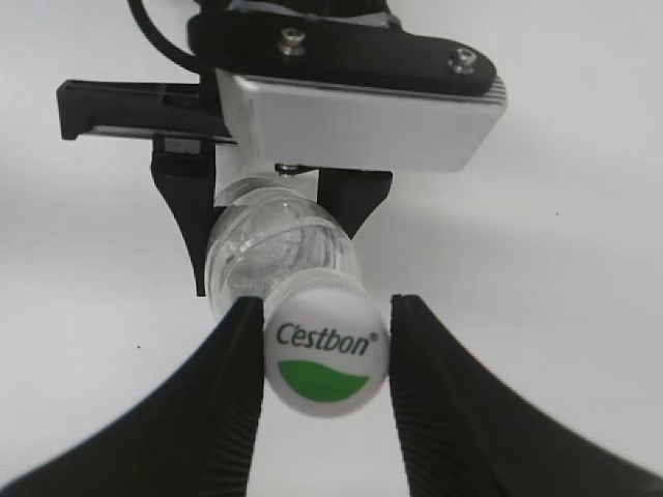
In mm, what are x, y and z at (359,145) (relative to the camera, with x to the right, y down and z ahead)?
(7, -23, 141)

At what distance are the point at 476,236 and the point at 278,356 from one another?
22.1cm

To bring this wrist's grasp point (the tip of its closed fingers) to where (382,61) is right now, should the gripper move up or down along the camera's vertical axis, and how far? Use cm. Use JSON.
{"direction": "up", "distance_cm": 6.9}

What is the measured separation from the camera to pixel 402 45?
139mm

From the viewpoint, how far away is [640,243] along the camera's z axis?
332 millimetres

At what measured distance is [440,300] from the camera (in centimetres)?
31.1

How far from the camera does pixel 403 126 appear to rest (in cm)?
13.7

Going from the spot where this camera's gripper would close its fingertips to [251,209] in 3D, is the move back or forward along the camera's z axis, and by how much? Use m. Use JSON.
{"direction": "forward", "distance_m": 0.083}

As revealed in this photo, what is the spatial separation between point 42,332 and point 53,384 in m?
0.029

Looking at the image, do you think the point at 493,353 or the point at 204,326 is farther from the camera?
the point at 493,353

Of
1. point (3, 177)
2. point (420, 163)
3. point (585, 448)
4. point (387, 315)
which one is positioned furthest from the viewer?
point (387, 315)

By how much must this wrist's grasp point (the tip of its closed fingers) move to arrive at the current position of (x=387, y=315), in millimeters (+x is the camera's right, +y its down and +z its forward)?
(34, 26, 185)

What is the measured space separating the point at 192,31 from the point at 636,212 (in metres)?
0.308

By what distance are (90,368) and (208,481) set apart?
241 millimetres

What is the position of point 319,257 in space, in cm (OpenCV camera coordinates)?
(-0.5, 1.0, 19.0)

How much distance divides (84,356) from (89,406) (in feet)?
0.093

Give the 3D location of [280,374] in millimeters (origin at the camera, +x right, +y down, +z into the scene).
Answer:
(-12, 33, 115)

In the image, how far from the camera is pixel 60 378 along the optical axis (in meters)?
0.274

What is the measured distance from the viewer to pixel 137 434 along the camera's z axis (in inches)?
2.71

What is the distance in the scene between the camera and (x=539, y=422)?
0.071 m

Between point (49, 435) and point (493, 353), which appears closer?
point (49, 435)

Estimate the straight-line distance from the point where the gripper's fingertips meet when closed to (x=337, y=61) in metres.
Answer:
0.069

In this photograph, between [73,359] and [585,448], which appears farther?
[73,359]

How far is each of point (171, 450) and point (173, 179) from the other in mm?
158

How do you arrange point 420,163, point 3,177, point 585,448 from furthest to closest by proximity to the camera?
point 3,177, point 420,163, point 585,448

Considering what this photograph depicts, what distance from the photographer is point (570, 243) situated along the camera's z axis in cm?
32.3

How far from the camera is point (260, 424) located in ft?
0.985
